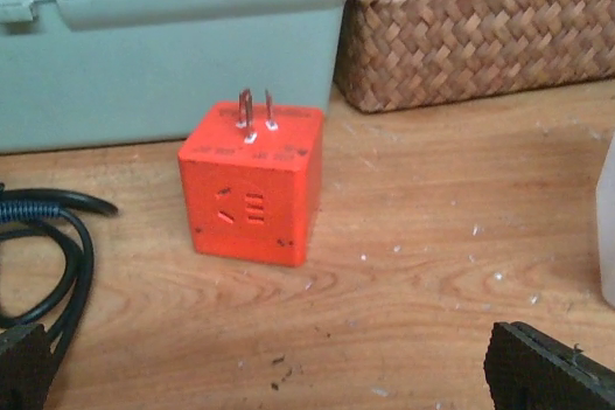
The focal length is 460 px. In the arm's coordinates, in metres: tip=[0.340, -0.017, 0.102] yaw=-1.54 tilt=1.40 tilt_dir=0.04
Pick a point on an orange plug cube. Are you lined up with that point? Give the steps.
Orange plug cube: at (251, 183)
Going straight down, the gripper lands: below the picture
Error right in the picture ≈ -0.009 m
Error up in the picture ≈ 0.106 m
Picture right, in the arm's axes = (cos(yaw), sin(yaw)) = (cos(-1.54), sin(-1.54)) = (0.031, -1.000)
Picture up, in the arm's axes = (-sin(yaw), cos(yaw)) = (1.000, 0.031)
Move = error right × picture right + error up × picture up = -0.009 × (0.031, -1.000) + 0.106 × (1.000, 0.031) = (0.106, 0.012) m
Goal = tip + move = (0.340, -0.017) + (0.106, 0.012) = (0.446, -0.005) m
Distance to move = √(0.106² + 0.012²) = 0.107 m
Lined up (within 0.02 m)? 0.107 ≥ 0.02, so no
